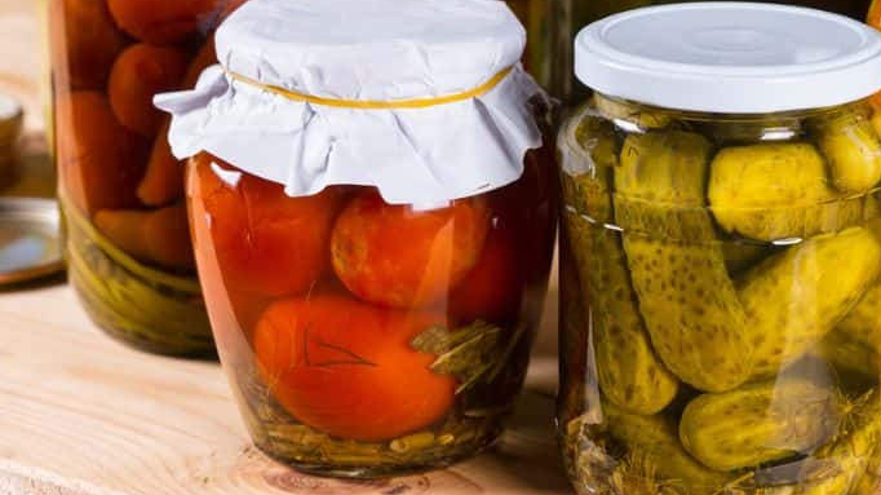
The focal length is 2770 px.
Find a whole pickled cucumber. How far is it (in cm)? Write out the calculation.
Position in the image: (611, 291)
Endpoints: (583, 120), (638, 412)
Span in pixels = √((638 - 583)² + (412 - 120)²) = 297 px
Physical span ≈ 7.9 cm
Depth = focal length · physical span / span in pixels = 2770 · 7.9 / 297 = 73.7 cm
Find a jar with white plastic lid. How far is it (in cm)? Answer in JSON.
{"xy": [729, 269], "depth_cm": 71.7}
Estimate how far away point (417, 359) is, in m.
0.756
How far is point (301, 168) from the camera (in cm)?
73.2
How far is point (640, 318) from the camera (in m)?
0.729
